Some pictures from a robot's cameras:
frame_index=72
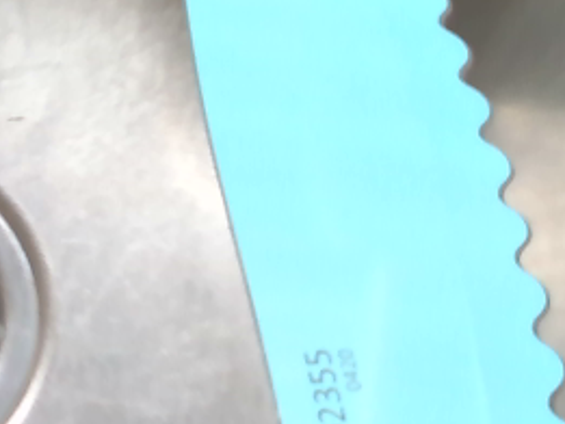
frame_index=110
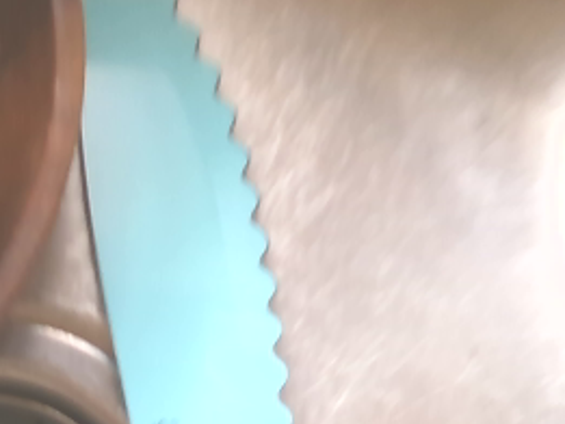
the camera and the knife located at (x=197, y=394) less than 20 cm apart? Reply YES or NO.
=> NO
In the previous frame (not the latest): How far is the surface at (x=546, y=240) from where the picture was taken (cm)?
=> 36.0 cm
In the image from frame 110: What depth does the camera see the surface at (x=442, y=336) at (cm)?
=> 31.0 cm
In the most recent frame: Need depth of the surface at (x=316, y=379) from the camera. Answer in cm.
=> 30.3 cm
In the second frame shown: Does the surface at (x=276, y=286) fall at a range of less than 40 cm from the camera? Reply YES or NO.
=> YES
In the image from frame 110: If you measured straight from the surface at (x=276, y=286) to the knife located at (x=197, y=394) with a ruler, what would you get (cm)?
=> 3.1 cm
